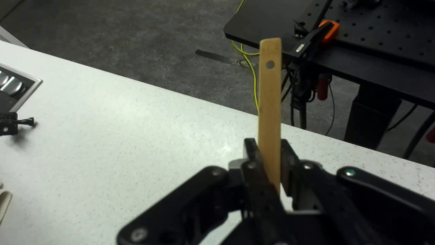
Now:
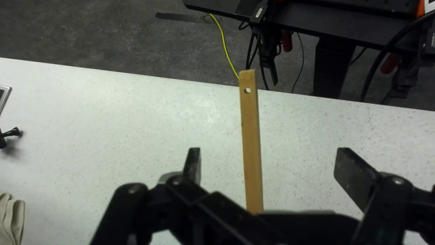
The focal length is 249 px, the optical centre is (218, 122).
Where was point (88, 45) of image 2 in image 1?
[128, 66]
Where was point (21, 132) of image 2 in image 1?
[35, 124]
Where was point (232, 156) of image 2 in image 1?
hidden
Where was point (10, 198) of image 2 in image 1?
[0, 187]
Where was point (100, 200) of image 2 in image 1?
[86, 211]
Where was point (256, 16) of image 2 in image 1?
[296, 51]
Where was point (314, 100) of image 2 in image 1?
[350, 148]
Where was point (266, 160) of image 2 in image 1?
hidden
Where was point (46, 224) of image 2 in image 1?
[23, 224]
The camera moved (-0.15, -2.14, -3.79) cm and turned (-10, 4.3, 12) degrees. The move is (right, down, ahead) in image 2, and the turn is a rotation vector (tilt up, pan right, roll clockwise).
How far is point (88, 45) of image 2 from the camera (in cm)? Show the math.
In image 1: (128, 66)
Lens distortion: small
With the camera's turn undone = (128, 66) rotated by (10, -4.3, -12) degrees = (86, 40)
Shift in y = 40 − 45 = -5 px, too small to triangulate
Estimated depth ≈ 195.4 cm
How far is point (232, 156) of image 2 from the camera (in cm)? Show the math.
In image 1: hidden, so can't triangulate
Estimated depth ≈ 34.6 cm
